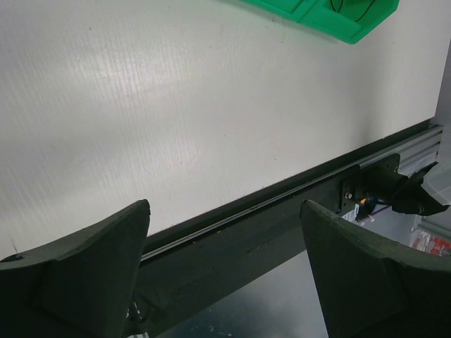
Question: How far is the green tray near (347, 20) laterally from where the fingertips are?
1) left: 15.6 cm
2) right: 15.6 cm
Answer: 2) right: 15.6 cm

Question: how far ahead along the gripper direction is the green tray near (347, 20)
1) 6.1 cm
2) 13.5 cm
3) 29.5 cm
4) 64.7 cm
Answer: 3) 29.5 cm

